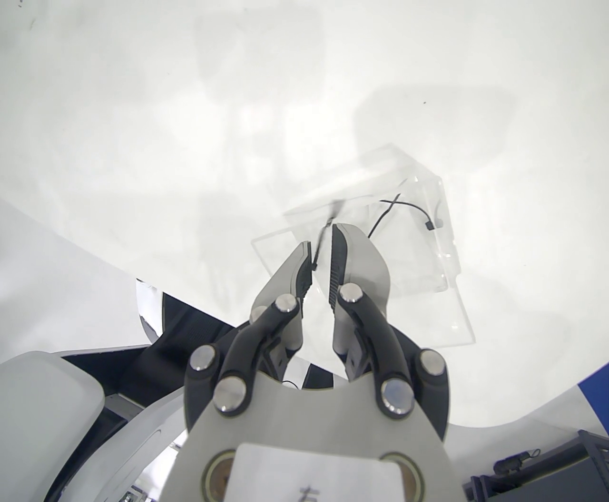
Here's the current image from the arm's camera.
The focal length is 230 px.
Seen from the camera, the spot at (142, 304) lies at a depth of 29.8in.
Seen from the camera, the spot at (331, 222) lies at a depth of 5.7in.
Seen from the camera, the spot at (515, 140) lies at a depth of 4.3in.
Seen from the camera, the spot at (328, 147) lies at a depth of 5.0in.
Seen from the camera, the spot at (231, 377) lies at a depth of 2.3in.
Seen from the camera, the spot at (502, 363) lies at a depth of 6.7in.
